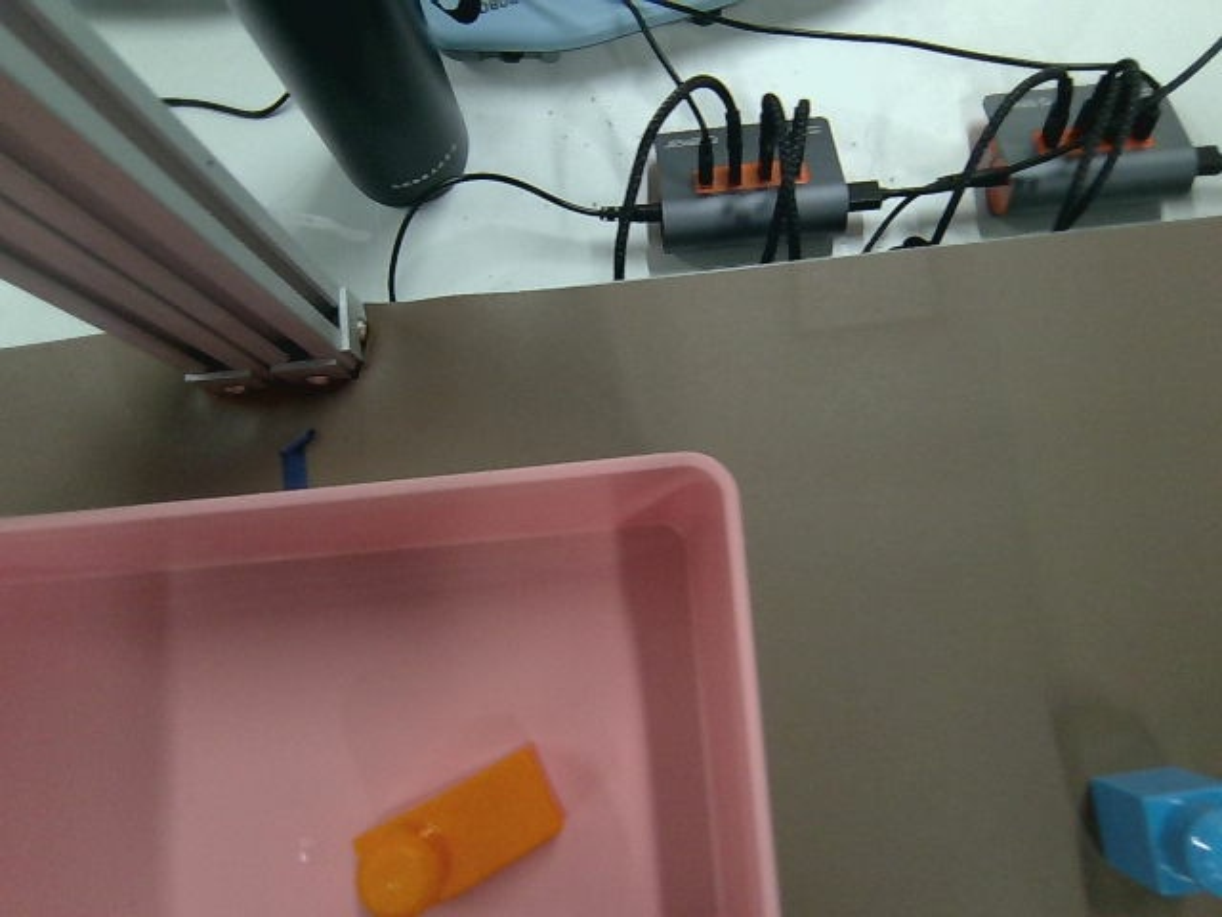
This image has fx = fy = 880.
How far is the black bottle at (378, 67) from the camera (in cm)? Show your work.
Physical span ≈ 6.9 cm
Opposite edges: (305, 116), (428, 35)
Span in the image = √((428 - 305)² + (116 - 35)²) = 147 px
Depth = focal length · physical span / span in the image = 880 · 6.9 / 147 = 41.3 cm
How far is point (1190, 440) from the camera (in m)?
0.347
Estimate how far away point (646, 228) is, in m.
0.481
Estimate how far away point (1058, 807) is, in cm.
32.6
